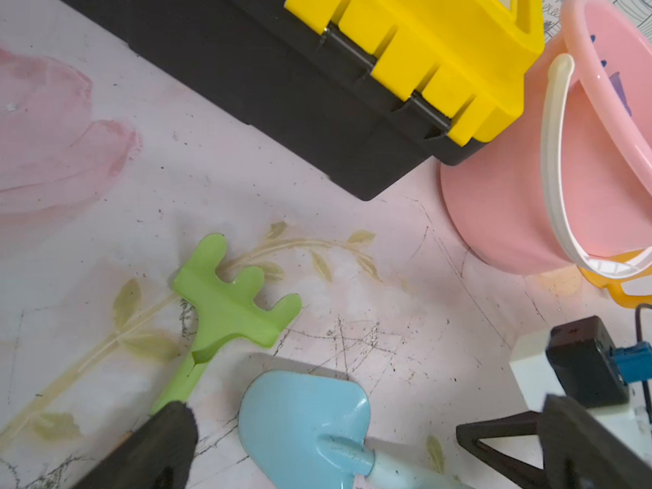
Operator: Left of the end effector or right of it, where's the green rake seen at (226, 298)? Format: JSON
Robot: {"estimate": "left"}
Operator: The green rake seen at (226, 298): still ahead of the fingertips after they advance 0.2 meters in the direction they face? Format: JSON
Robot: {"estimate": false}
